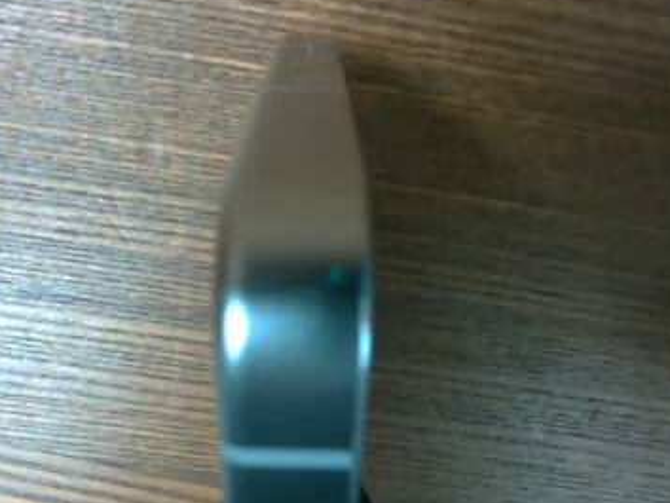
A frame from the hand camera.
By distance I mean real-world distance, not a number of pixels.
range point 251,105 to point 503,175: 44 mm
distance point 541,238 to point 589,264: 10 mm
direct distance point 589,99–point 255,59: 53 mm
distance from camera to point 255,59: 98 mm
